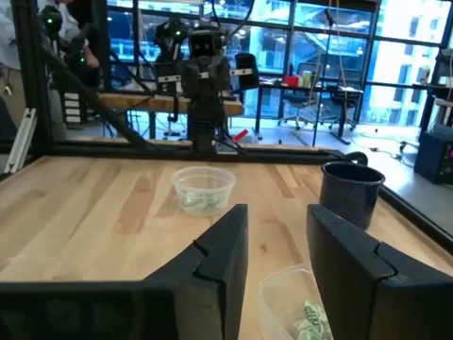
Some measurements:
Left or right: where is the black cup relative to the jaws? Answer: In this image, the black cup sits on the gripper's right.
Along the approach axis only, how far from the fingertips to the black cup? Report lengths in m. Answer: The axial distance from the jaws to the black cup is 0.323 metres.
